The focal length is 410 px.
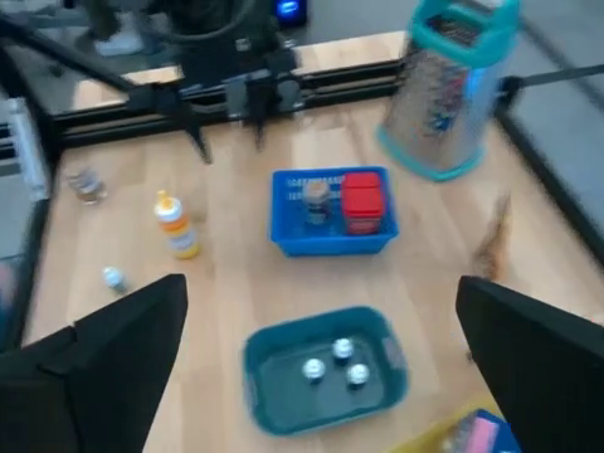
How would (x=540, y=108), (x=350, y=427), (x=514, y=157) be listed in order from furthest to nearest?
1. (x=540, y=108)
2. (x=514, y=157)
3. (x=350, y=427)

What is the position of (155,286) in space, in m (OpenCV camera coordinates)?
(-0.034, 0.014, 0.094)

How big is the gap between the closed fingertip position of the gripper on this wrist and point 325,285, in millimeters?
413

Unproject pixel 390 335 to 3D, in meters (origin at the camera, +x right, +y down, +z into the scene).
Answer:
(0.090, 0.111, 0.421)

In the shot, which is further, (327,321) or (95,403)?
(327,321)

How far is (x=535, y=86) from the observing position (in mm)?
2035

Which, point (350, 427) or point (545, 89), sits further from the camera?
point (545, 89)

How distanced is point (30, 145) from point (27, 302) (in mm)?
239

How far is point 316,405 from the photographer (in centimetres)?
43.3

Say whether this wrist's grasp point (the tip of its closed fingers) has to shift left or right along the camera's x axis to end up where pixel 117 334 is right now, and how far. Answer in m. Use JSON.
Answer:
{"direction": "left", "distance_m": 0.039}

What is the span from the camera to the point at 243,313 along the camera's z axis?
1.633ft

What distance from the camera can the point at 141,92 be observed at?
1.355ft

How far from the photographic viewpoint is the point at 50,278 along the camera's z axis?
0.532m

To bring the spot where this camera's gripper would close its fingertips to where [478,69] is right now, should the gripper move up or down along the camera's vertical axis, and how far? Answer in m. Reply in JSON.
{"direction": "up", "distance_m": 0.201}

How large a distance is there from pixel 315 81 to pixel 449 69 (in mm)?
285

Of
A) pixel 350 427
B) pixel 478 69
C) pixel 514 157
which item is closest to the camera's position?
pixel 350 427

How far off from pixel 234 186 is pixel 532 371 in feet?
1.840

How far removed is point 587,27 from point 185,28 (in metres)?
2.735

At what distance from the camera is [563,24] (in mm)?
2339

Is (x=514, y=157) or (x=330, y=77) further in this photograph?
(x=330, y=77)

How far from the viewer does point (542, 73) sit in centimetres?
209.2

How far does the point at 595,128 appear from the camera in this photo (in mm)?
1849

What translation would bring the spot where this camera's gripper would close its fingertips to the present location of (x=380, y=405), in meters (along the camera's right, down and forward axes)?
(0.075, 0.168, 0.318)

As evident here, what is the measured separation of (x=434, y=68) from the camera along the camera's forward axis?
0.509 meters

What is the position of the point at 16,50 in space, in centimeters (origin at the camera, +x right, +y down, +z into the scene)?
(-39.7, -24.4, 54.9)

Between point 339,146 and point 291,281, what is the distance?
0.251m

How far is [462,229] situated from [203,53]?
39.5cm
